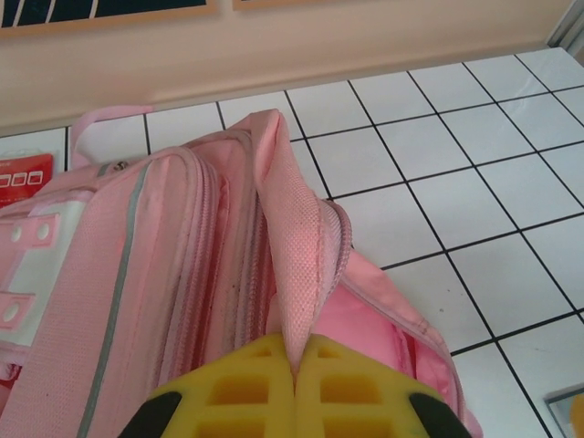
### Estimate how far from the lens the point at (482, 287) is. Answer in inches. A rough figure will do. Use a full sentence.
The camera is separated from the point at (482, 287) by 15 inches.

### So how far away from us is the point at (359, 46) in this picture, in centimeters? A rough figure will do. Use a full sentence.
The point at (359, 46) lies at roughly 55 centimeters from the camera.

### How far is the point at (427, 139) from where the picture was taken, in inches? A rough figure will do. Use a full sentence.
The distance from the camera to the point at (427, 139) is 19 inches.

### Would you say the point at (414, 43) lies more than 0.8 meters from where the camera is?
no

